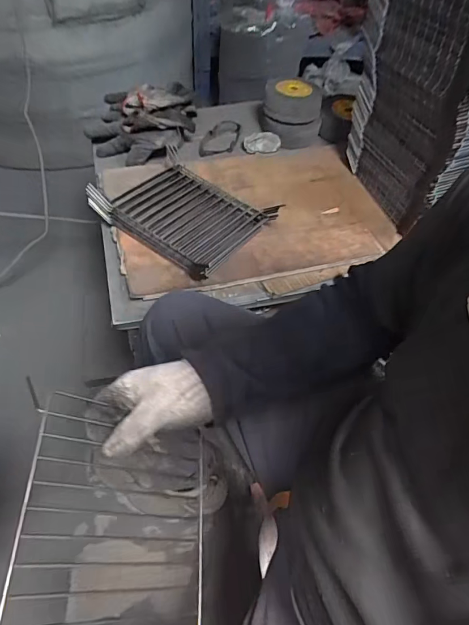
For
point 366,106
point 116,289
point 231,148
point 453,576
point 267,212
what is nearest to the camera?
point 453,576

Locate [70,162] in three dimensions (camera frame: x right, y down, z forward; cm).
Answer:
(-67.2, -61.6, 167.3)

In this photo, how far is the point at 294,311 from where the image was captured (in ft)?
1.548

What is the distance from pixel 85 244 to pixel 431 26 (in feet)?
3.840

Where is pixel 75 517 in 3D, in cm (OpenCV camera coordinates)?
(-39.9, 51.5, 102.6)

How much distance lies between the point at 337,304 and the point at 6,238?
4.362 ft

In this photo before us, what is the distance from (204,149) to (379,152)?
0.400m

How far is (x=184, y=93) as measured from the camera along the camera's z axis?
0.956 m

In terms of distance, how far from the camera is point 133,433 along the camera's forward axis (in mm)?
402

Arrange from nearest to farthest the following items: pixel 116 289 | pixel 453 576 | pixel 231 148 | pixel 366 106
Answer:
pixel 453 576, pixel 116 289, pixel 366 106, pixel 231 148

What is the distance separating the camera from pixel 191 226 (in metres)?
0.769

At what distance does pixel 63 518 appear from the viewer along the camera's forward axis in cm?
102.0

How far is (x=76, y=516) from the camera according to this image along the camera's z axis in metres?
1.028

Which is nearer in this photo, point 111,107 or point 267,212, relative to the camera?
point 267,212

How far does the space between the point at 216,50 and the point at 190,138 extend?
47.48 inches

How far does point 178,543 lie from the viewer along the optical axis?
89.9 cm

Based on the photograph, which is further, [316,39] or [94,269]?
[316,39]

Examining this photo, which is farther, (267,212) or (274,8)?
(274,8)

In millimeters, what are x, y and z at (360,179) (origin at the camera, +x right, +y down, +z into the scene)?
(298, -314, 964)

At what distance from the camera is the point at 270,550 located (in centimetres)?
90.9

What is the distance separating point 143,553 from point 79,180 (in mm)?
1326

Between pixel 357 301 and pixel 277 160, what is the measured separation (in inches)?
24.77

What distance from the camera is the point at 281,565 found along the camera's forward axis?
20.72 inches
